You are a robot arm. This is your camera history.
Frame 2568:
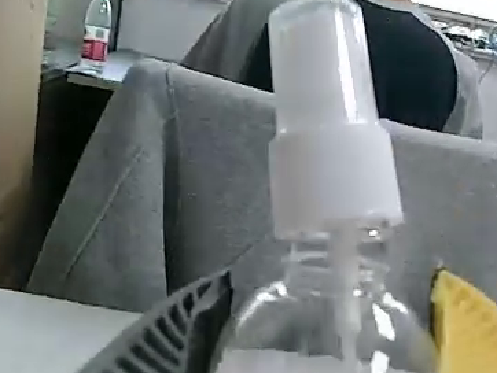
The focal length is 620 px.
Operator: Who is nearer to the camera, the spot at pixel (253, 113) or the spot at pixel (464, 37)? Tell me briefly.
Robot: It's the spot at pixel (253, 113).
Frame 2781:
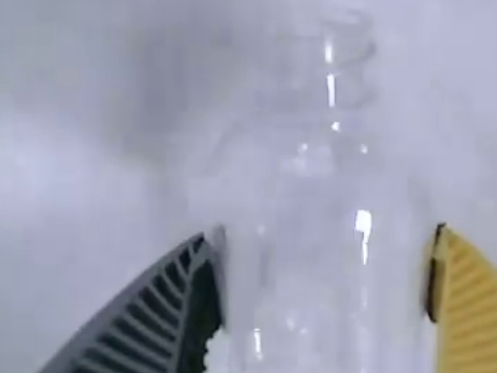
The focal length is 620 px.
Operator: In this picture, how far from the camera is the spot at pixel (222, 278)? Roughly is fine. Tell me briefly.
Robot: Approximately 13cm.
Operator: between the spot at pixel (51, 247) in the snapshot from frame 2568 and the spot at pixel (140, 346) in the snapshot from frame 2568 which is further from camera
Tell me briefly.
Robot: the spot at pixel (51, 247) in the snapshot from frame 2568
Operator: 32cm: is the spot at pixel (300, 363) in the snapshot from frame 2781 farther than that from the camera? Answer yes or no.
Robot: No.
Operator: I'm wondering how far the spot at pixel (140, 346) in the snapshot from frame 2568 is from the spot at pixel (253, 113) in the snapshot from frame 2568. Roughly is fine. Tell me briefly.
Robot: They're about 42cm apart.
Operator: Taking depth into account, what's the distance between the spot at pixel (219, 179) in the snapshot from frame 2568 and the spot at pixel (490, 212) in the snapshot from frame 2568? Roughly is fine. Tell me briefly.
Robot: I'd say 23cm.
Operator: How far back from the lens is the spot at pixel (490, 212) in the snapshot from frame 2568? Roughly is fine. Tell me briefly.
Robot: I'd say 51cm.
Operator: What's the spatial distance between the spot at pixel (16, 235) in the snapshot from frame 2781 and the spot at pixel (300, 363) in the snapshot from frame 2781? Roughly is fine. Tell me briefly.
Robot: ~7cm
